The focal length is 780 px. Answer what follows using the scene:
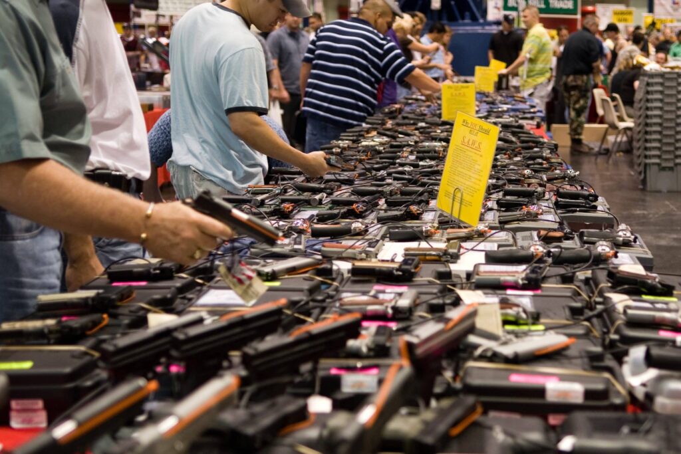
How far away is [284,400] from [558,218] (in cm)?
176

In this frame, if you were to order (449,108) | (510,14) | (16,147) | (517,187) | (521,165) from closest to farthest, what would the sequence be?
1. (16,147)
2. (517,187)
3. (521,165)
4. (449,108)
5. (510,14)

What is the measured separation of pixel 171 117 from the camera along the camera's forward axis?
337 centimetres

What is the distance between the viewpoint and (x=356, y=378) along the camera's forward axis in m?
1.38

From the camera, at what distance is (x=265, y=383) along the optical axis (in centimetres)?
135

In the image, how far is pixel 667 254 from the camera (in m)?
6.04

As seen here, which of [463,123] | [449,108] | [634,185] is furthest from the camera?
[634,185]

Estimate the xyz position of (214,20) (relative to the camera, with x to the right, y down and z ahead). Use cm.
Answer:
(-52, -85, 322)

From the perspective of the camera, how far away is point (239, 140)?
11.1 feet

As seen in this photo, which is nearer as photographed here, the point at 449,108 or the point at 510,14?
the point at 449,108

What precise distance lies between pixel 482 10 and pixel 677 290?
16010 mm

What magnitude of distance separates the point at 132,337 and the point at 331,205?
5.61ft

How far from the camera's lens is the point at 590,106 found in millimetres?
15461

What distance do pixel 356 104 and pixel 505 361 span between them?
4.42 m

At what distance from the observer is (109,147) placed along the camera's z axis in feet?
8.90

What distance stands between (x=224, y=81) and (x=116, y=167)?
662 mm

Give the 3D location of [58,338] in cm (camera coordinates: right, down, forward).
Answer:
(-57, 23, 159)

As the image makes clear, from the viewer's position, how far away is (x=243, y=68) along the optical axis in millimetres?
3123

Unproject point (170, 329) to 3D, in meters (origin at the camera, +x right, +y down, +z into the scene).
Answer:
(-0.31, 0.19, 1.42)

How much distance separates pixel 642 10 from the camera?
22.6m

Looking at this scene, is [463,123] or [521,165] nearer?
[463,123]

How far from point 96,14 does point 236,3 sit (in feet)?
2.73

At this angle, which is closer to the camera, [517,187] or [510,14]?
[517,187]
